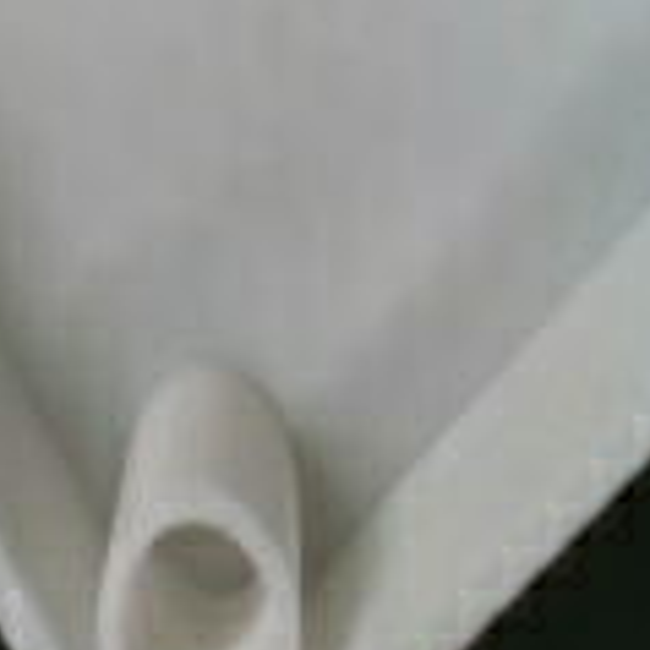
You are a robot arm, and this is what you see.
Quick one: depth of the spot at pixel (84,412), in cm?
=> 15.8 centimeters
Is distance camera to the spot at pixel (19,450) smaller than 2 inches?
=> no
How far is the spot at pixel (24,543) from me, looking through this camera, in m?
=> 0.148 meters
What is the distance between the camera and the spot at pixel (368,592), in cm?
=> 15.4 centimeters
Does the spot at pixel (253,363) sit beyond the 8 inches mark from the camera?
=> no
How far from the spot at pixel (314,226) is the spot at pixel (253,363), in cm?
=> 1.8 centimeters
